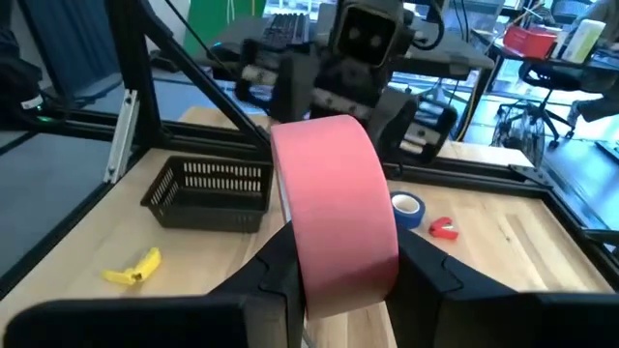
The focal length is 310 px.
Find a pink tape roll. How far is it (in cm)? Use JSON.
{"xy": [334, 207], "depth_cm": 7.8}
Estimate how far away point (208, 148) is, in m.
0.568
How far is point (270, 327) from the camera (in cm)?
4.8
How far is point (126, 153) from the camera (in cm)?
50.4
